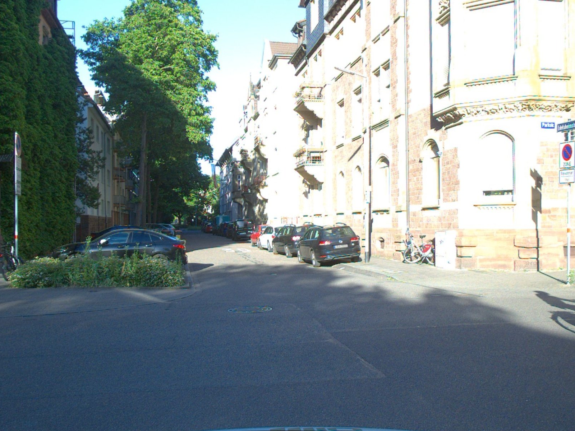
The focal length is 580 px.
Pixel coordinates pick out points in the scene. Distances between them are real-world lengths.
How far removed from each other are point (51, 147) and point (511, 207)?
825 inches

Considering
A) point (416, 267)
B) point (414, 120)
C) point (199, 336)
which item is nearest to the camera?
point (199, 336)

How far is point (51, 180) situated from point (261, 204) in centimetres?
3286

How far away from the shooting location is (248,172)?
70.6 metres

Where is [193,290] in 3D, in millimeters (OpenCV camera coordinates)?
(-2275, 1733, 14068)

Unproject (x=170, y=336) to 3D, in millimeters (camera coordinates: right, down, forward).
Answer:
(-1502, 1480, 7428)

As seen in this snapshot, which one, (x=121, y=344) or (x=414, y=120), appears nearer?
(x=121, y=344)

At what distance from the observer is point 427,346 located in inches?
271

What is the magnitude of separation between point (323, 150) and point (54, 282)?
69.3 ft

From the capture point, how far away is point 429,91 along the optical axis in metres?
20.0

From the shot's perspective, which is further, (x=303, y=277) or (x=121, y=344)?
(x=303, y=277)

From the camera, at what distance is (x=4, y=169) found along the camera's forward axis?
2090 centimetres

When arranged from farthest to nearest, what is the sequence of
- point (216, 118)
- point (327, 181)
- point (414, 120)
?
point (216, 118) → point (327, 181) → point (414, 120)

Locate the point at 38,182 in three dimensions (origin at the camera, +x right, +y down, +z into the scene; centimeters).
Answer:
(-1093, -138, 2548)

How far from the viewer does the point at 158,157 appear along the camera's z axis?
52.5m

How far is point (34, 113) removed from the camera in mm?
24440

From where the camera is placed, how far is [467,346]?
6860 mm

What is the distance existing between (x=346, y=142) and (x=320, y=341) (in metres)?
23.4

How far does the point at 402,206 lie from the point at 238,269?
651 centimetres

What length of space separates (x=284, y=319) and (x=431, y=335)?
2.26 metres

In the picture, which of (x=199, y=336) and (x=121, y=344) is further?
(x=199, y=336)

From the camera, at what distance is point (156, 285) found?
14.5 metres

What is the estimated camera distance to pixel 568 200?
16.9m
